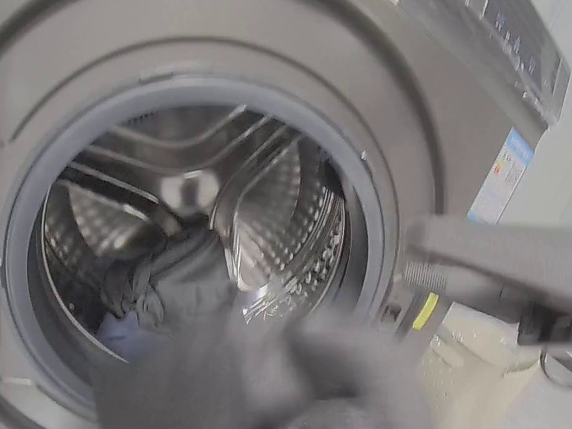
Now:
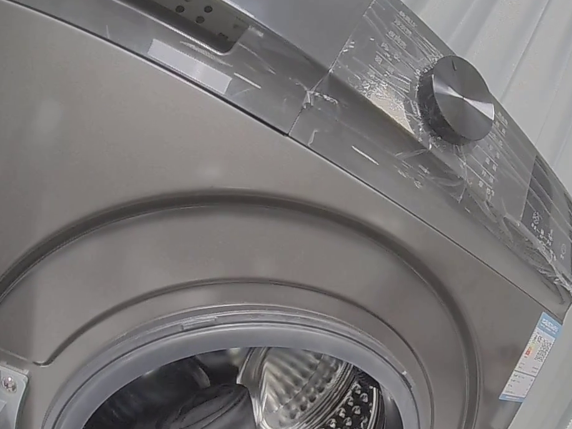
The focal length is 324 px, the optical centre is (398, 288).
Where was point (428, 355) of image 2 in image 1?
[391, 145]
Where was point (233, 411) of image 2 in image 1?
[204, 253]
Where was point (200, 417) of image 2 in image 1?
[172, 261]
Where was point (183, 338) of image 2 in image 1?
[141, 93]
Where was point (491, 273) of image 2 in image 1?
[455, 65]
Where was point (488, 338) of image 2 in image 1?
[452, 137]
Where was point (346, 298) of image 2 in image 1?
[303, 65]
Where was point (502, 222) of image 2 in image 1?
[465, 12]
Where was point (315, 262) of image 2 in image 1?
[271, 25]
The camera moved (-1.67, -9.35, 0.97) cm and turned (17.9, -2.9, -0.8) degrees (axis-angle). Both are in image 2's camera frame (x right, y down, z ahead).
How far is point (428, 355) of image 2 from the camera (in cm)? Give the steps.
Same point in image 1: (391, 145)
Lens distortion: too large to triangulate
Depth: about 27.9 cm
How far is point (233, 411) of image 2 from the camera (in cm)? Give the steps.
Same point in image 1: (204, 253)
Lens distortion: too large to triangulate
Depth: about 39.9 cm
